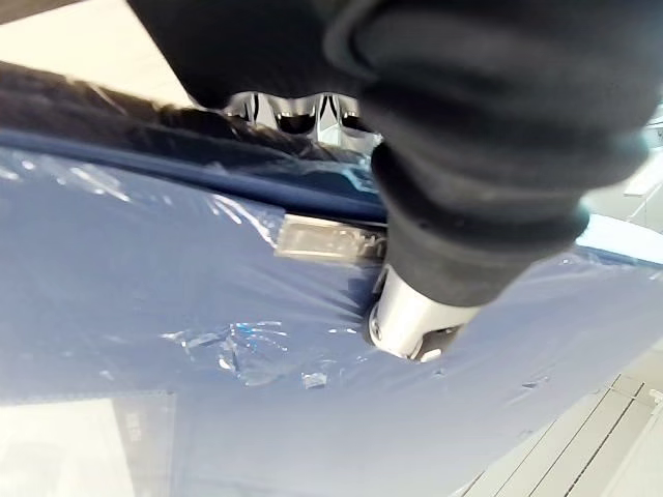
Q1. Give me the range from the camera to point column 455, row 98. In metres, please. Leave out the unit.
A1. 0.041

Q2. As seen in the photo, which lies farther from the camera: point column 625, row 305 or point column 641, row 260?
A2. point column 625, row 305

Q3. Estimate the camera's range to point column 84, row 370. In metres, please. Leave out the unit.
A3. 0.093

